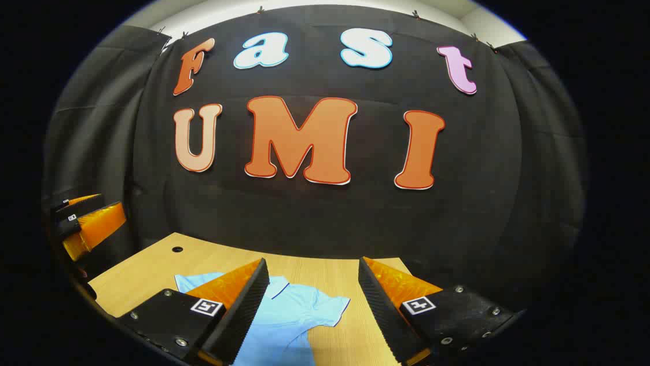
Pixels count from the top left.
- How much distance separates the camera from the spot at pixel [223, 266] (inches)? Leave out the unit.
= 20.9
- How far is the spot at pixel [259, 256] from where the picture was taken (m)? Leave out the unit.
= 0.651
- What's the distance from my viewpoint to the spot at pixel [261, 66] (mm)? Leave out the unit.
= 516
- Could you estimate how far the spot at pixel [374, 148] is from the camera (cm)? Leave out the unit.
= 56.8
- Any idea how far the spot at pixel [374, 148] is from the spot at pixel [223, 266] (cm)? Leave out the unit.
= 69.8
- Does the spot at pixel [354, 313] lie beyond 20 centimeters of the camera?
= Yes
